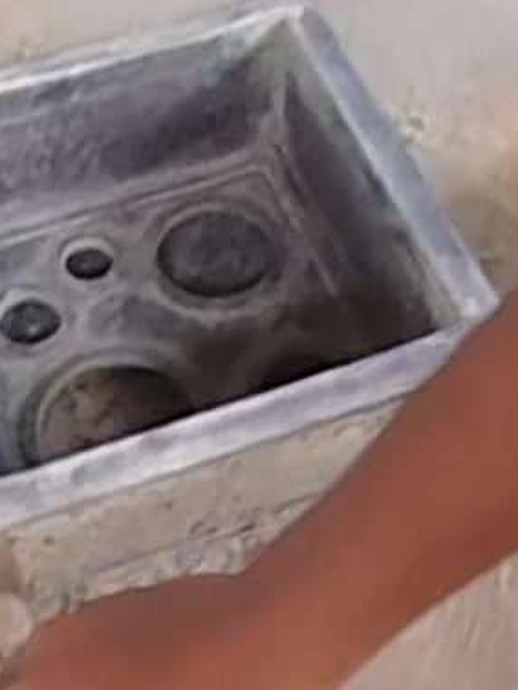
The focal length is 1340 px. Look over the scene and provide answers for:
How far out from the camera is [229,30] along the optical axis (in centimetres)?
65.9

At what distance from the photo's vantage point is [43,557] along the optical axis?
57.1cm

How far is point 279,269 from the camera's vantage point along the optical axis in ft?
2.293

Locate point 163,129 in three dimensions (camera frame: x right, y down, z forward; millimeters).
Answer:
(-48, -109, 692)

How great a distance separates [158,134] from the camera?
2.278 feet

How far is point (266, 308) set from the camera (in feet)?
2.198

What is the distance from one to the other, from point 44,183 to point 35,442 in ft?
0.445

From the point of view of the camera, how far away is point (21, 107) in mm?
638

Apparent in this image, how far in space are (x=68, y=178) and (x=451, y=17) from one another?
0.275 metres

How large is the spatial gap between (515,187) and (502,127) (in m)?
0.043

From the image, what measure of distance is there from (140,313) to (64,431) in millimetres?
72

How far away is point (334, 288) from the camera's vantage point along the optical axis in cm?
69.0

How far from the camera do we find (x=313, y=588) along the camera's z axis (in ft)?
1.333

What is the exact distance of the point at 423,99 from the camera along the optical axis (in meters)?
0.791

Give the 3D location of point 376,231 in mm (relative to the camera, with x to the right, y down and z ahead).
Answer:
(54, -51, 618)

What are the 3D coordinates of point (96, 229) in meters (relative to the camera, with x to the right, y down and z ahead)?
(-0.084, -0.059, 0.698)
